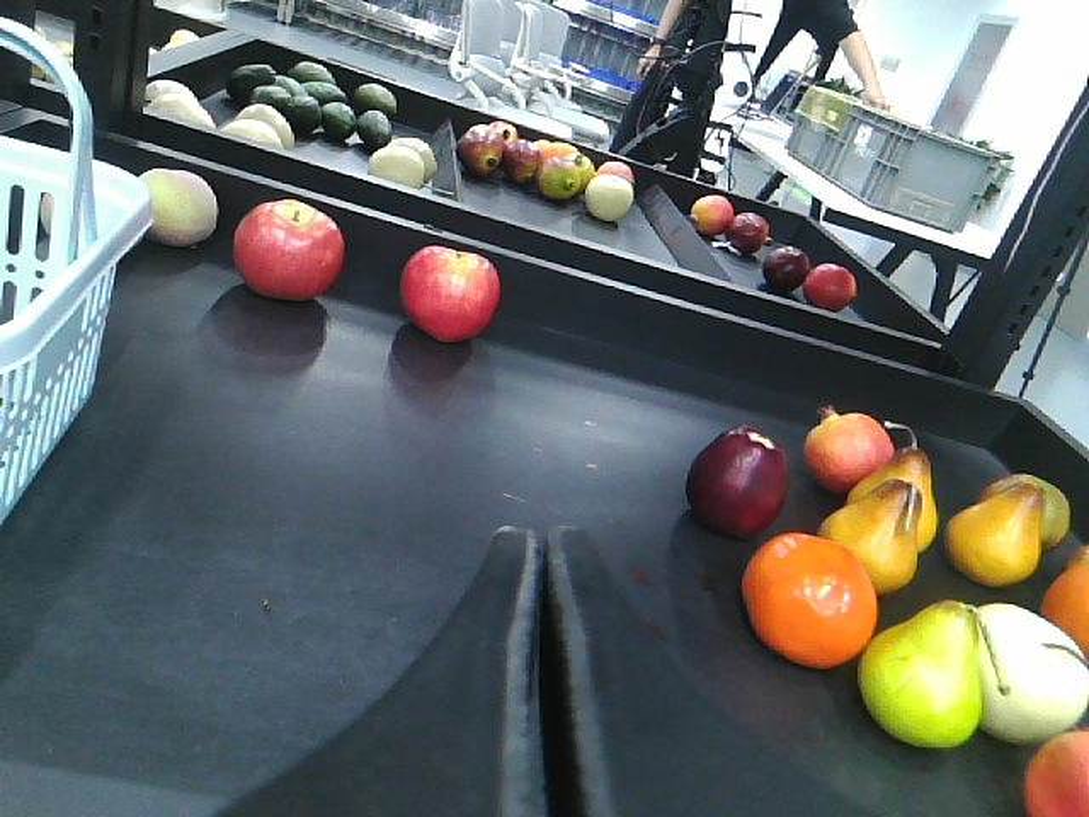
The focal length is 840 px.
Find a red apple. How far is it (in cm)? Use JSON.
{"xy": [290, 245], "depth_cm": 76.6}
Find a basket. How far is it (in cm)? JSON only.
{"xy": [74, 211], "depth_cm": 40.0}
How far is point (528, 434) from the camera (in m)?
0.73
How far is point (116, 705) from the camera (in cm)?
38.3
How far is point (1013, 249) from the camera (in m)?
1.01
